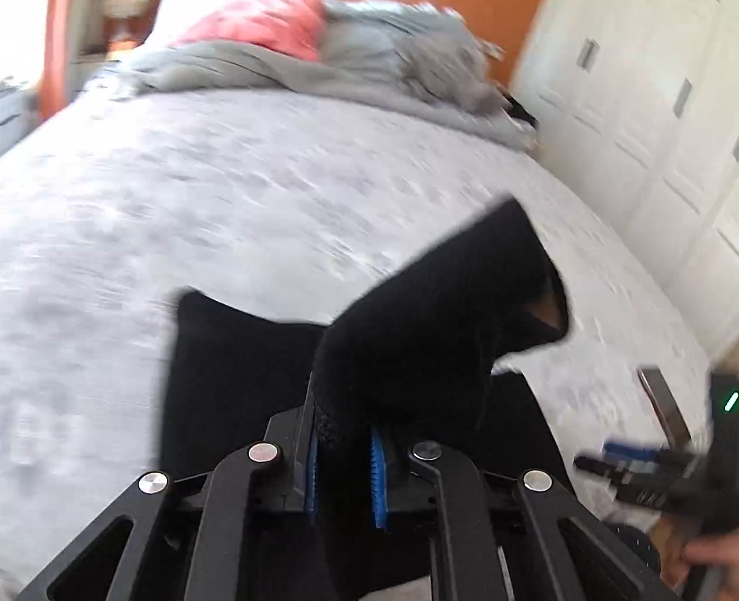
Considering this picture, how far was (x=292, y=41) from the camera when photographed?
1018 mm

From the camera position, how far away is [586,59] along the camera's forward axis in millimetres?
1572

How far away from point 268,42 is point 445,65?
70.7 centimetres

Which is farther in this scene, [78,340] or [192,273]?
[192,273]

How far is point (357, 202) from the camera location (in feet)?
1.811

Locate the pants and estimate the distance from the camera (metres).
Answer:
[438, 320], 0.084 metres

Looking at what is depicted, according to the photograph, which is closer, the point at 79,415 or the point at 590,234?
the point at 79,415

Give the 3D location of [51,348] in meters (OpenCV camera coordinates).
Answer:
(-0.277, 0.044, 0.220)

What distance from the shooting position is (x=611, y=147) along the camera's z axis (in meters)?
1.546

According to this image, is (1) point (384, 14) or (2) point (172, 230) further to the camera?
(1) point (384, 14)

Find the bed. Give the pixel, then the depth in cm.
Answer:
[170, 228], 37.8 cm

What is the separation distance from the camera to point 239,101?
32.13 inches

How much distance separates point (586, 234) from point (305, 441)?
3.394ft

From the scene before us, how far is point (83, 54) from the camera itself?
1166 millimetres

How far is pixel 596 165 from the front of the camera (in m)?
1.661

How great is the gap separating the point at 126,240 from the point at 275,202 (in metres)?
0.217

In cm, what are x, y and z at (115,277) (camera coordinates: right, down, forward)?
(-25.8, -2.3, 29.9)

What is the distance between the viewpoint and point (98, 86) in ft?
2.247

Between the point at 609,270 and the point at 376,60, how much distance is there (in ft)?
3.956
